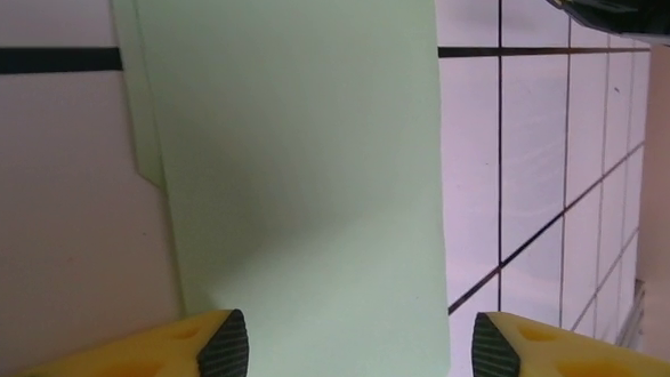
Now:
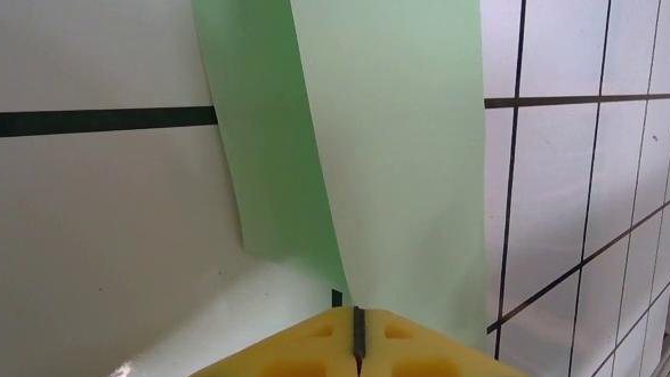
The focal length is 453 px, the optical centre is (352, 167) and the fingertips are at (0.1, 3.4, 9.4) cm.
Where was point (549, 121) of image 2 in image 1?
[529, 72]
